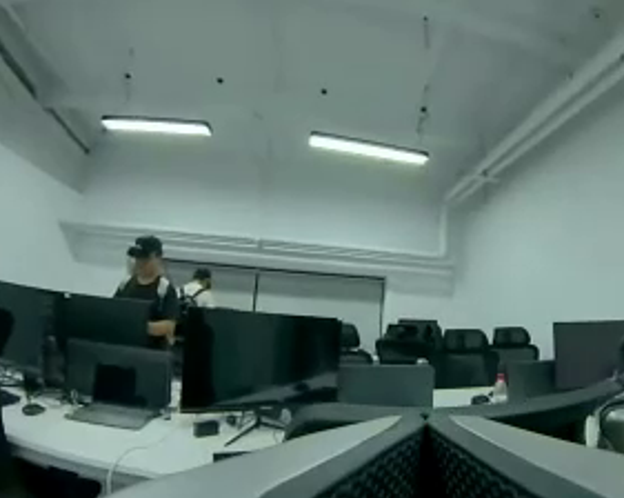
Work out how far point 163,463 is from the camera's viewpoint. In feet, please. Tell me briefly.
3.0 feet, roughly.
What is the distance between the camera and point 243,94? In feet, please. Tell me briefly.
The depth is 12.1 feet.
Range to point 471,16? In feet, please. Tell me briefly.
Estimated at 6.6 feet.
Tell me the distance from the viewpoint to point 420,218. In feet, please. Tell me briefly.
About 15.0 feet.
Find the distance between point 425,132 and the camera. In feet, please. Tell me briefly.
It's about 12.2 feet away.
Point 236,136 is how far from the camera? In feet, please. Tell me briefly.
Looks like 14.7 feet.
